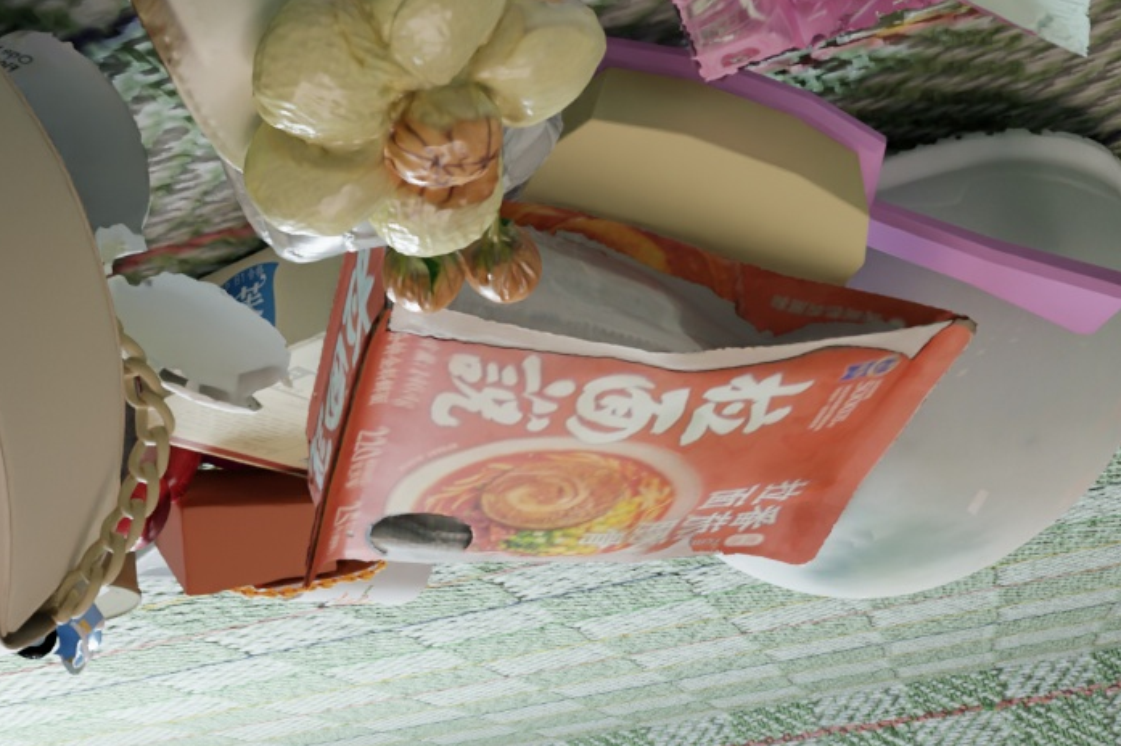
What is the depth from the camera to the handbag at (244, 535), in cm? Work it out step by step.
Opposite edges: (156, 540), (311, 538)
Physical size parallel to the image plane ≈ 8.6 cm
Size in the image = √((311 − 156)² + (540 − 538)²) = 155 px
Focal length ≈ 1480 px
Depth = focal length × physical size ÷ size in the image = 1480 × 8.6 ÷ 155 = 82.1 cm
